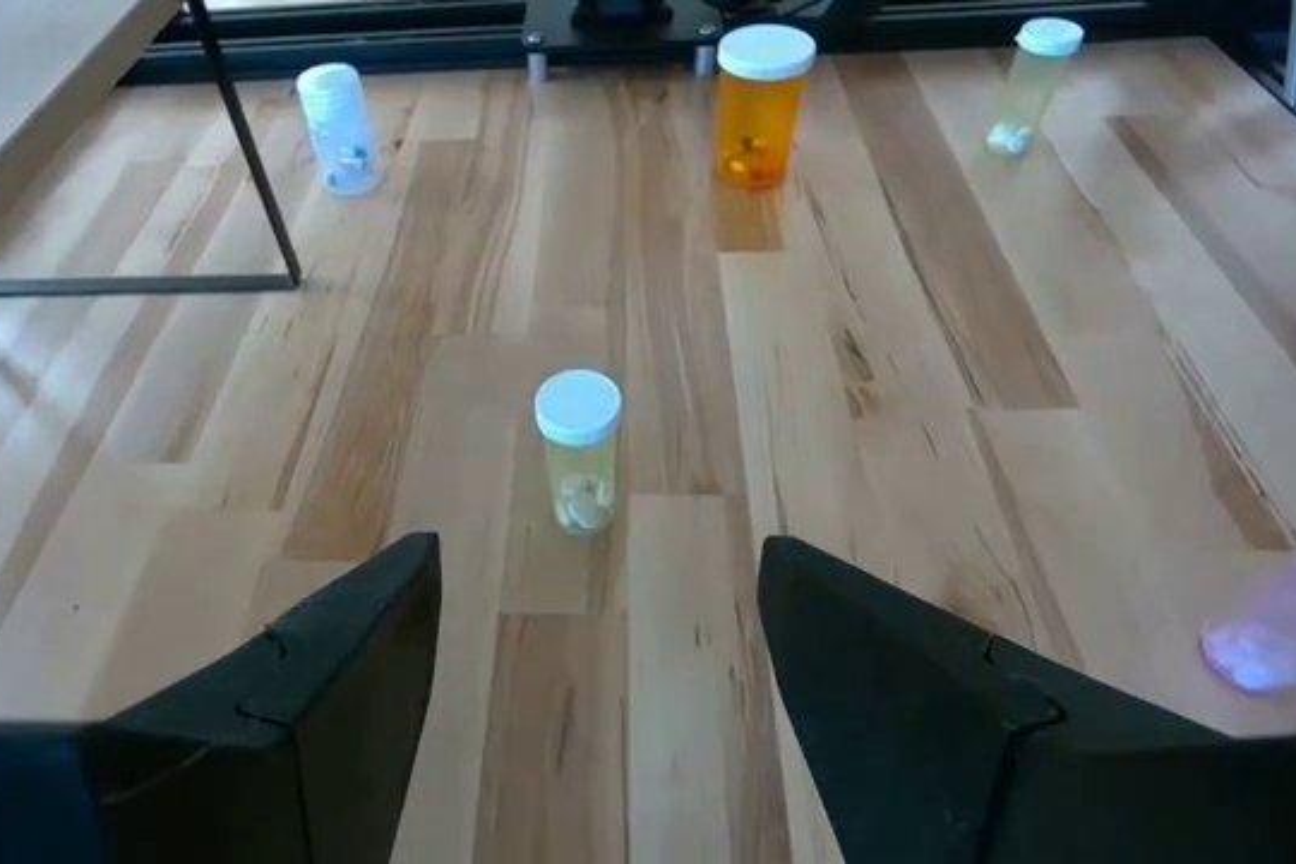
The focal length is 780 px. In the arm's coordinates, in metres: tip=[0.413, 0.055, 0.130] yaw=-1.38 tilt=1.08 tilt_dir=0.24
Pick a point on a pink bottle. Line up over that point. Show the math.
Pink bottle: pixel (1251, 639)
Spot straight below the gripper: (629, 848)
Gap right in the image ≈ 0.183 m
Gap up in the image ≈ 0.047 m
Image right, in the arm's axes = (cos(yaw), sin(yaw)) = (cos(-1.38), sin(-1.38)) = (0.190, -0.982)
Image up, in the arm's axes = (-sin(yaw), cos(yaw)) = (0.982, 0.190)
Move = gap right × image right + gap up × image up = 0.183 × (0.190, -0.982) + 0.047 × (0.982, 0.190) = (0.081, -0.171) m
New position = tip + move = (0.413, 0.055) + (0.081, -0.171) = (0.494, -0.116) m
Distance to move = √(0.081² + (-0.171)²) = 0.189 m
Lined up before the move (within 0.02 m)? 0.189 ≥ 0.02, so no
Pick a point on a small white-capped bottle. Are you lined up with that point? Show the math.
Small white-capped bottle: pixel (330, 85)
Spot straight below the gripper: (629, 848)
Gap right in the image ≈ -0.128 m
Gap up in the image ≈ 0.341 m
Image right, in the arm's axes = (cos(yaw), sin(yaw)) = (cos(-1.38), sin(-1.38)) = (0.190, -0.982)
Image up, in the arm's axes = (-sin(yaw), cos(yaw)) = (0.982, 0.190)
Move = gap right × image right + gap up × image up = -0.128 × (0.190, -0.982) + 0.341 × (0.982, 0.190) = (0.311, 0.190) m
New position = tip + move = (0.413, 0.055) + (0.311, 0.190) = (0.724, 0.245) m
Distance to move = √(0.311² + 0.190²) = 0.364 m
Lined up (within 0.02 m)? 0.364 ≥ 0.02, so no
